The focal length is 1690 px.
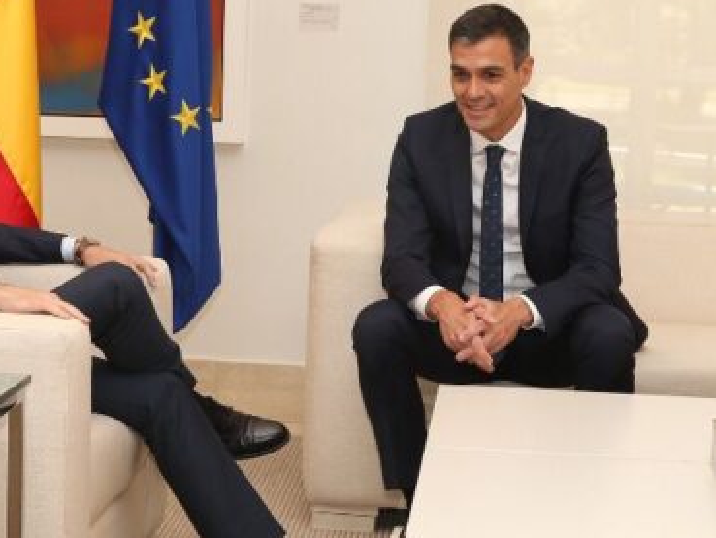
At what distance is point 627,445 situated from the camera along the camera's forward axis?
3019 mm

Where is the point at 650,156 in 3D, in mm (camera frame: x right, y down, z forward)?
(935, -360, 5410)

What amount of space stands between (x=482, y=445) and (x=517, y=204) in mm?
1279

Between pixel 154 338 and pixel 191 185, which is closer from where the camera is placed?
pixel 154 338

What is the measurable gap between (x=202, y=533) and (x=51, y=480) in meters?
0.46

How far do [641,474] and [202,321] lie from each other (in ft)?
9.55

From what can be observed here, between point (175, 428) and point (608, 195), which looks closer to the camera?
point (175, 428)

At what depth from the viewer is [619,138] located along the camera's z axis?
5410 mm

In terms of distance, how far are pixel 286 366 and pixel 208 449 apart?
2.12m

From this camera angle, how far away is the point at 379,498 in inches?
164

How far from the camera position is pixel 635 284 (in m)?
4.71

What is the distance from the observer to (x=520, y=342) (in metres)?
3.98

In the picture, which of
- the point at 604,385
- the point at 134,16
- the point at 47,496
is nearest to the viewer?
the point at 47,496

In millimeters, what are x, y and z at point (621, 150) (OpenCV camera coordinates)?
(844, -379, 5419)

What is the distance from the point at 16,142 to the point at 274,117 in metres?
1.08

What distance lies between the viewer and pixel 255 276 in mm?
5511

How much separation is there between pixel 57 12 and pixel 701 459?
3.14 metres

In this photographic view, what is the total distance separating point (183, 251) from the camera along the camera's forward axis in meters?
4.88

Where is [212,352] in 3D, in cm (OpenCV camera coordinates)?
(-48, 27, 557)

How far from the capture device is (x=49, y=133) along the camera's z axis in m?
5.44

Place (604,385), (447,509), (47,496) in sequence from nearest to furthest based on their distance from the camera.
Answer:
1. (447,509)
2. (47,496)
3. (604,385)

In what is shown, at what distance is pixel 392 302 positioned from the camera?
4003 millimetres
